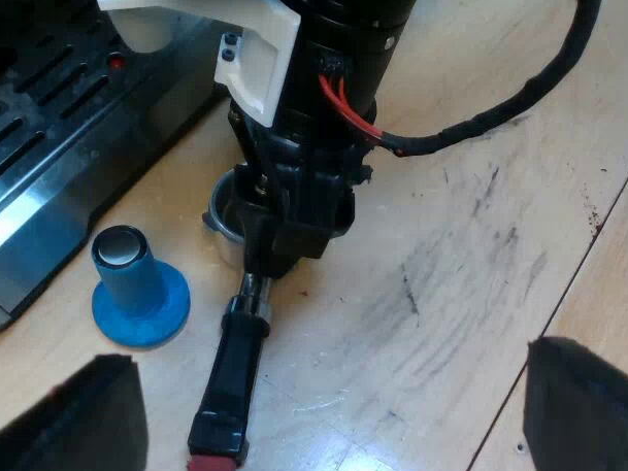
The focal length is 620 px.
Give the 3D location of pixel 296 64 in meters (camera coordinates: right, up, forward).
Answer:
(-0.006, 0.063, 0.234)

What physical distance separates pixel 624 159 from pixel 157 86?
0.304 m

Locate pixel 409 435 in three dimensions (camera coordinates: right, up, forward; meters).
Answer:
(0.049, -0.103, 0.321)

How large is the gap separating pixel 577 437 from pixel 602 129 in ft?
1.265

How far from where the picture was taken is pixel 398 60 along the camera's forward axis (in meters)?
0.453

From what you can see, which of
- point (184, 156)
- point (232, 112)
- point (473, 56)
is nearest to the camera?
point (232, 112)

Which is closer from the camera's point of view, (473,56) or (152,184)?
(152,184)

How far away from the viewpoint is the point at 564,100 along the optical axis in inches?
17.51

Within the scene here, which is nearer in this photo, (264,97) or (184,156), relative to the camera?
(264,97)

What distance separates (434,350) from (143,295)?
158mm

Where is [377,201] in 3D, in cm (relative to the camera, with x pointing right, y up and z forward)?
(4.0, 2.1, 39.1)

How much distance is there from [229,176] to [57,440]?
0.264 meters

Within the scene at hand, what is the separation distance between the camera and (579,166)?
1.365ft

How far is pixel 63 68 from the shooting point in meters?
0.353

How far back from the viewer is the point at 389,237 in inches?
14.90

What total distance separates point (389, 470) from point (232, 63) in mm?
208

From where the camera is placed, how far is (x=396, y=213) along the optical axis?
0.387 m

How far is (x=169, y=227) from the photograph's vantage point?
1.217 feet

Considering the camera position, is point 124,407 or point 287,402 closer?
point 124,407

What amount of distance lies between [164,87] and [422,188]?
0.167 metres

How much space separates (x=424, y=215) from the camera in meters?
0.388

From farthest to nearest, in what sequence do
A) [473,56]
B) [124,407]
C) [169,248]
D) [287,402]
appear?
[473,56] > [169,248] > [287,402] > [124,407]

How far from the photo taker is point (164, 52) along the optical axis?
0.364 metres
